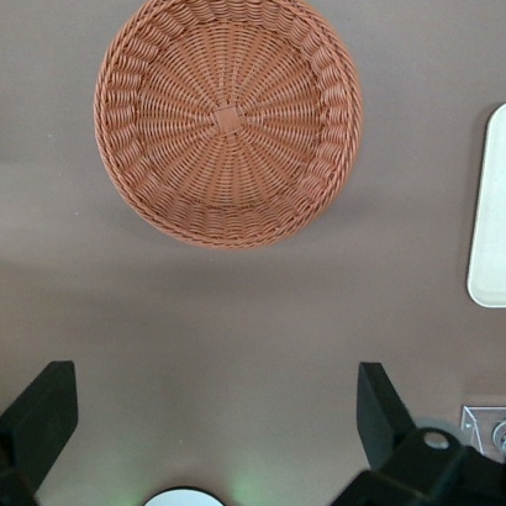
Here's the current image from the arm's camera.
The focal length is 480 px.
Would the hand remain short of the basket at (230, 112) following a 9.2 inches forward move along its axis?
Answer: Yes.
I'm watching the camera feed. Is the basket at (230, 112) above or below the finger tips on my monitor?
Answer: Above.
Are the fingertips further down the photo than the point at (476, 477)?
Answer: No.
